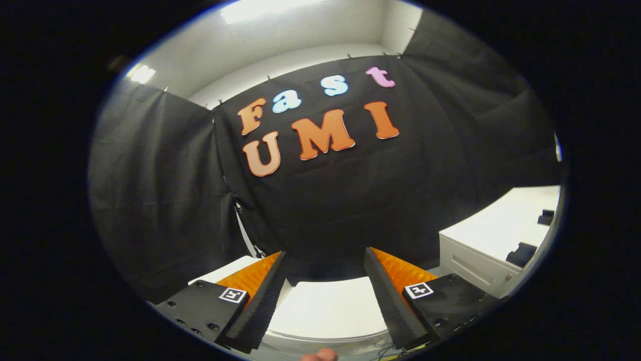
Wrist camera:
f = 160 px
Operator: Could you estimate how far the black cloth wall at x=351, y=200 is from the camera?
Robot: I'd say 110.7 centimeters.
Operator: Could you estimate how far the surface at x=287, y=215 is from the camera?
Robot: I'd say 123.6 centimeters.
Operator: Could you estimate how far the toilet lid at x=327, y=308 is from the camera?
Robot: I'd say 44.7 centimeters.
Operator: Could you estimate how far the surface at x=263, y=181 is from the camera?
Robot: I'd say 127.6 centimeters.
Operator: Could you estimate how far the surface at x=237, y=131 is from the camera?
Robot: I'd say 126.2 centimeters.
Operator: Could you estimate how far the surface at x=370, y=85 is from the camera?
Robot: I'd say 99.0 centimeters.
